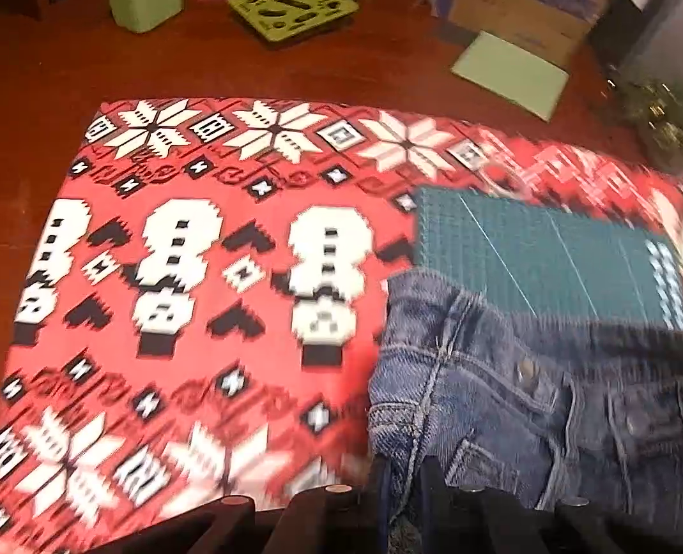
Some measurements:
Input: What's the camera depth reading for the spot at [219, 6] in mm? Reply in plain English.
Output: It's about 1412mm away.
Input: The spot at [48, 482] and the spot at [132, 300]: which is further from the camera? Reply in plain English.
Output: I'd go with the spot at [132, 300].
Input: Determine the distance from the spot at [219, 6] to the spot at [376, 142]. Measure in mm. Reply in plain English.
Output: Roughly 1337mm.
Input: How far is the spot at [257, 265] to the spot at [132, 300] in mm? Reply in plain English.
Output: About 109mm apart.
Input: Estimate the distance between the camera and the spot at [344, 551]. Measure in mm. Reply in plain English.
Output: It's about 88mm away.
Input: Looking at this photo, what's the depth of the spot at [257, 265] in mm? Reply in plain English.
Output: Depth: 385mm.
